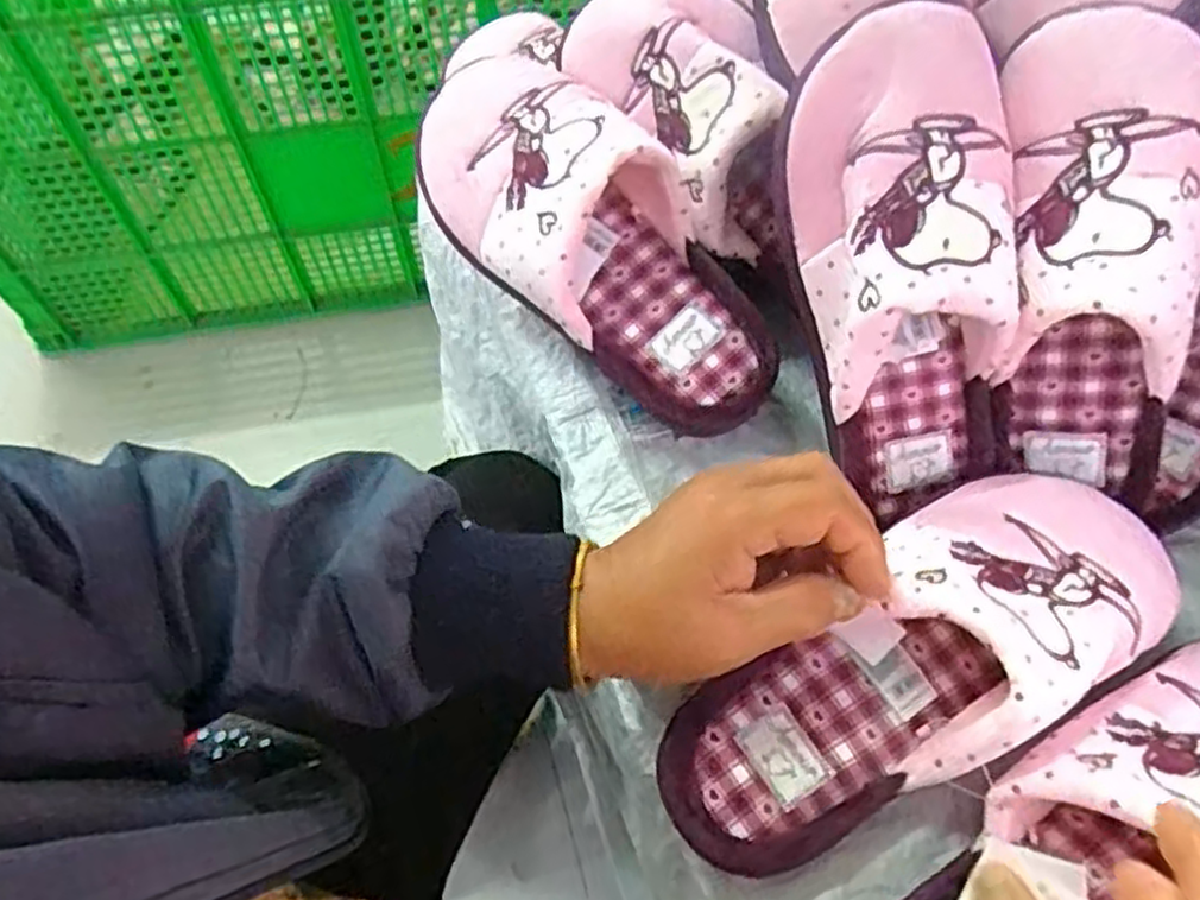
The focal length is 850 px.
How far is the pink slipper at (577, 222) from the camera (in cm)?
43.5
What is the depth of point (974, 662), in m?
0.31
